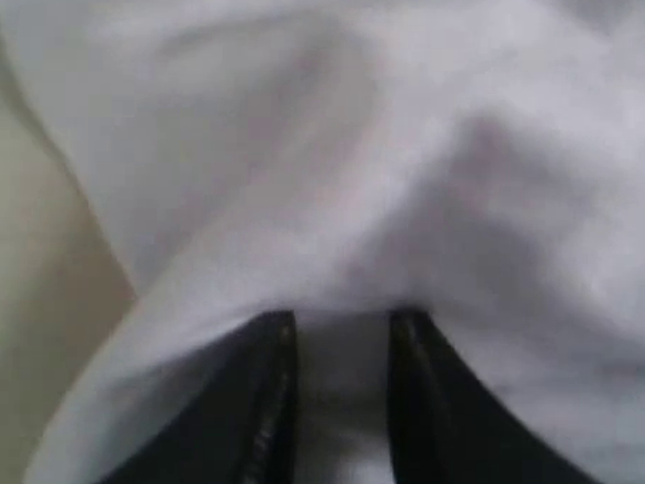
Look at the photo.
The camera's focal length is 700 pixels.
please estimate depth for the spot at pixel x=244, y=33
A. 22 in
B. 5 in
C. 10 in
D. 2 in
B. 5 in
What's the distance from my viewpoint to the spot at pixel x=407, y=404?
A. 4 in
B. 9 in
A. 4 in
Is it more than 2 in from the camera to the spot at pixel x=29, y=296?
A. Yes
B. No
A. Yes
